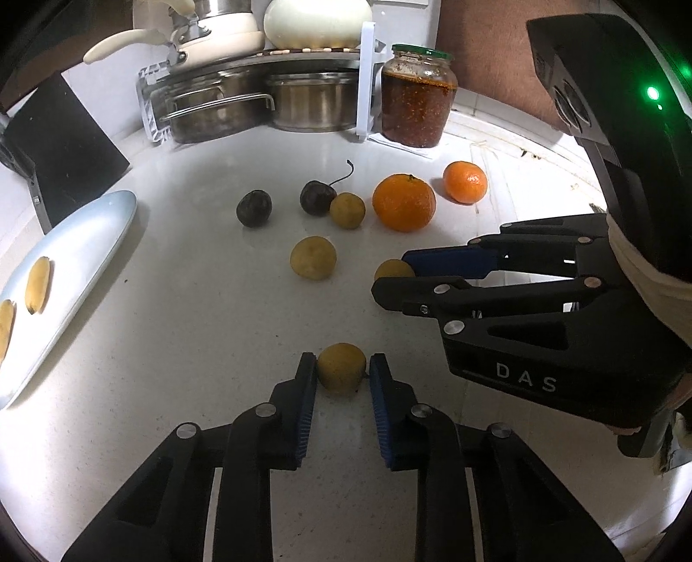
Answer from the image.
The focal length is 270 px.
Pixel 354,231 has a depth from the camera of 19.6 centimeters.
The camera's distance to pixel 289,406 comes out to 8.0 centimeters.
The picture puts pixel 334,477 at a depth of 9.7 centimeters.
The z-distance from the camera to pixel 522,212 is 23.8 centimeters.
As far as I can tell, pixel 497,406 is 11.6 centimeters from the camera.
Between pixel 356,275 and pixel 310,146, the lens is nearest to pixel 356,275.
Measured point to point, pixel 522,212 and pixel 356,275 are 21.9 centimeters apart.
